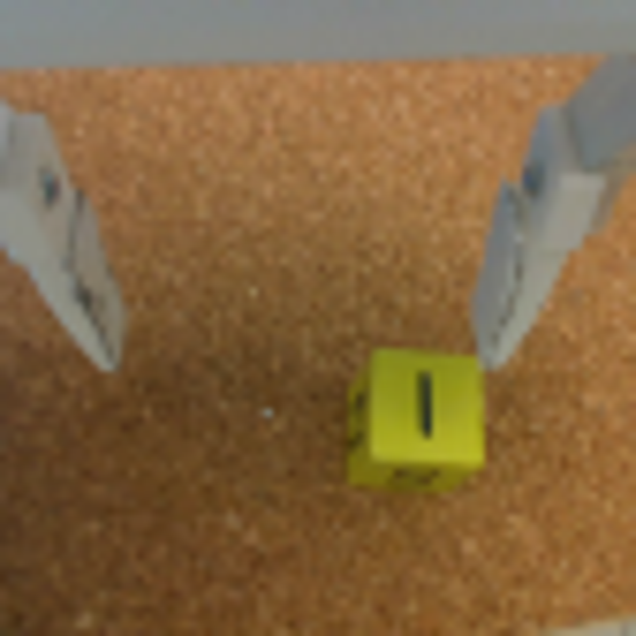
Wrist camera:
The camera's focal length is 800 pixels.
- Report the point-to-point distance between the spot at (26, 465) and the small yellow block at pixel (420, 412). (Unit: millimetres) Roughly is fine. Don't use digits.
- one hundred twenty millimetres
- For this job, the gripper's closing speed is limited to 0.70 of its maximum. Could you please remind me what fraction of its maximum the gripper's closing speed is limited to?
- The closing speed is limited to 0.70 of its maximum.
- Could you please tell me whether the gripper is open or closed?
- It is open.
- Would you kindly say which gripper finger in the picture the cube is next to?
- The right finger.
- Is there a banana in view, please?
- No, there isn't.
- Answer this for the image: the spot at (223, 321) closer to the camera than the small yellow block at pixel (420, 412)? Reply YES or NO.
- NO
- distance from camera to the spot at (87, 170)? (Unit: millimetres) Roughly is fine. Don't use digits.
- two hundred eighty-eight millimetres
